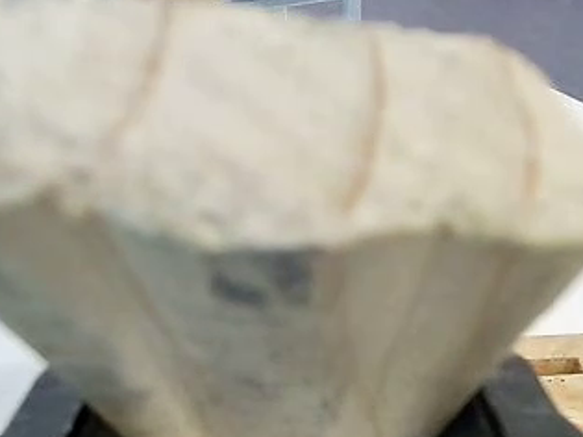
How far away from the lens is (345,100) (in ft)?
0.151

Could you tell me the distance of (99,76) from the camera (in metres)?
0.045

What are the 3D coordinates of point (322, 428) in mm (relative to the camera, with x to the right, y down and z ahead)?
(4, 25, 64)

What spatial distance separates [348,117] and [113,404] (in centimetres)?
4.1

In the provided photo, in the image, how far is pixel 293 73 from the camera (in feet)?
0.154

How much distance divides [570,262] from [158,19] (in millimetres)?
39

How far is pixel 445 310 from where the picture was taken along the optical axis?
4.9cm

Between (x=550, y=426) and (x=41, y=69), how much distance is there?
63 mm

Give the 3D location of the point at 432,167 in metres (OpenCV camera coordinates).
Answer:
(0.011, -0.004, 0.044)

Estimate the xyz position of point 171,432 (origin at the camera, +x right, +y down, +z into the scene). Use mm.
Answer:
(-15, 26, 67)

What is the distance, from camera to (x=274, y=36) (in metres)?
0.049

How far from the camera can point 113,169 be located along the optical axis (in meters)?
0.042

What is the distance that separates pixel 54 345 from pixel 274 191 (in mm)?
28

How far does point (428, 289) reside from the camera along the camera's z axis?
0.153 ft

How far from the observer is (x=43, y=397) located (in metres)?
0.067

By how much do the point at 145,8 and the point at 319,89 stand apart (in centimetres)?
1.6

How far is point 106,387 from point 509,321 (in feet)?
0.138

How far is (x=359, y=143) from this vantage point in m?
0.044
